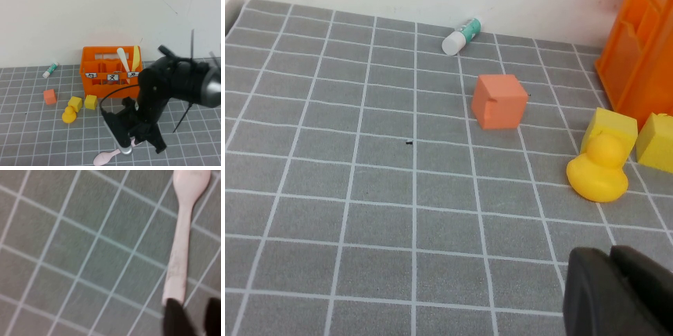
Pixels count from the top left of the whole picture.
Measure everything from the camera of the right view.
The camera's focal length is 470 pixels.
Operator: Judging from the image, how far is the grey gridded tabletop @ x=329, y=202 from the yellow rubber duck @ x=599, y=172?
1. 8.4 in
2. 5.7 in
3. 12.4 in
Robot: 1
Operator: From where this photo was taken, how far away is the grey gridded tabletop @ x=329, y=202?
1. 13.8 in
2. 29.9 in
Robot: 1
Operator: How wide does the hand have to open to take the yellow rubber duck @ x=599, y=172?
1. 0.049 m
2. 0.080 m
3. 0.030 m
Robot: 1
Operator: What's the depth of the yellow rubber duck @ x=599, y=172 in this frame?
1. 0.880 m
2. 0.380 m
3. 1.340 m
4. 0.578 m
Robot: 2
